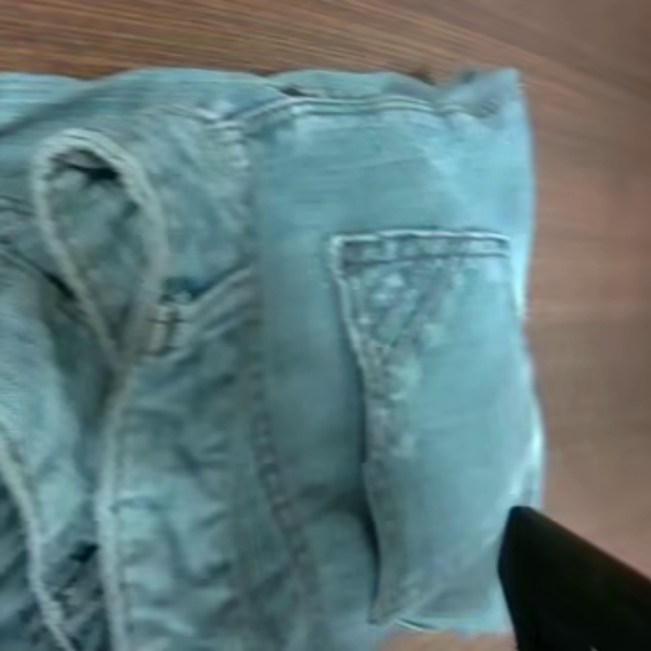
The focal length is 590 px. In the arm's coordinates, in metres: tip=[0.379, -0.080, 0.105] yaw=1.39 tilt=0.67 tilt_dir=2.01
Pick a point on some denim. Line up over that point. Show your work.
Denim: pixel (131, 297)
Where the gripper would land: (153, 471)
Error right in the picture: about -0.003 m
Error up in the picture: about 0.037 m
Picture right, in the arm's axes = (cos(yaw), sin(yaw)) = (cos(1.39), sin(1.39)) = (0.180, 0.984)
Picture up, in the arm's axes = (-sin(yaw), cos(yaw)) = (-0.984, 0.180)
Move = error right * picture right + error up * picture up = -0.003 * (0.180, 0.984) + 0.037 * (-0.984, 0.180) = (-0.037, 0.004) m
Target = tip + move = (0.379, -0.080) + (-0.037, 0.004) = (0.342, -0.076) m
Length of the move = sqrt((-0.037)^2 + 0.004^2) = 0.037 m
Lined up before the move (within 0.02 m)? 0.037 >= 0.02, so no
